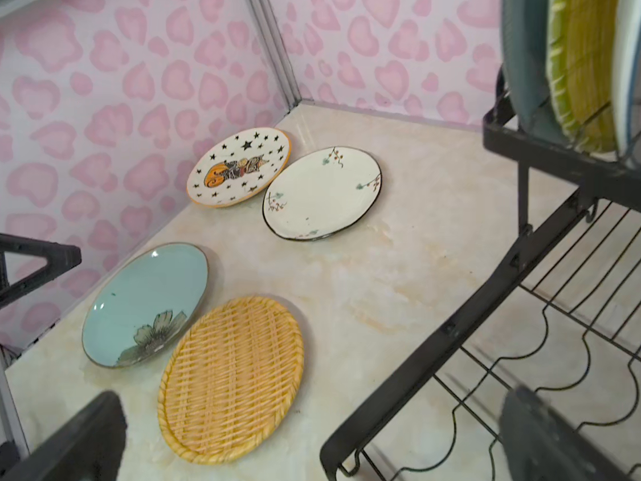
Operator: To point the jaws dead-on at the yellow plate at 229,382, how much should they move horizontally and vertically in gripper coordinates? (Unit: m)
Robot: Go 0.087 metres left and 0.294 metres down.
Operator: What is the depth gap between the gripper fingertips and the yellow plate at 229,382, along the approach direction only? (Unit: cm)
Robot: Estimated 24.2 centimetres.
